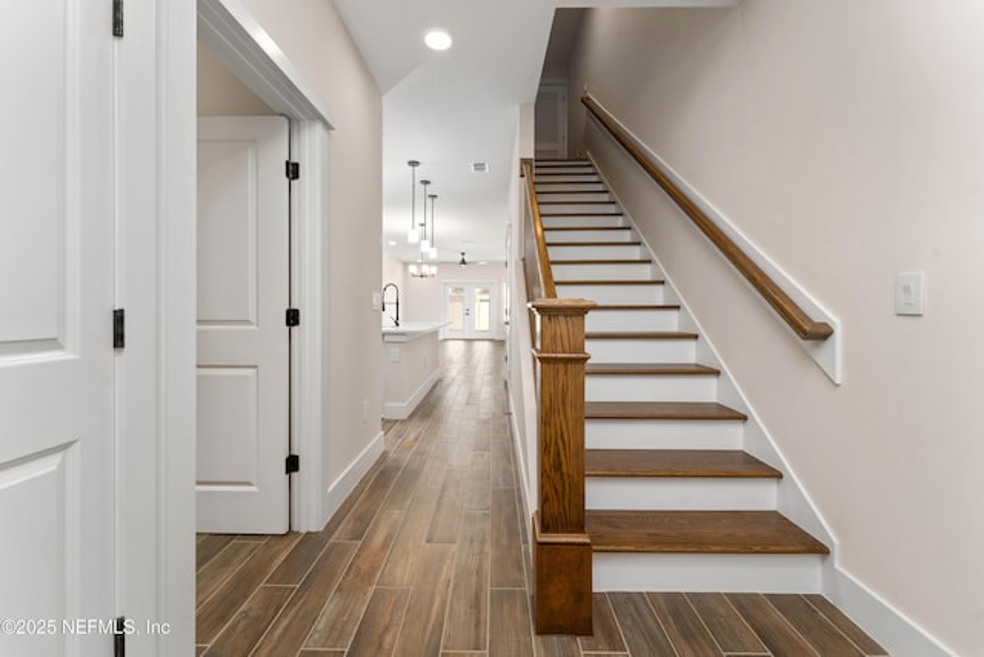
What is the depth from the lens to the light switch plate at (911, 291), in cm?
144.8
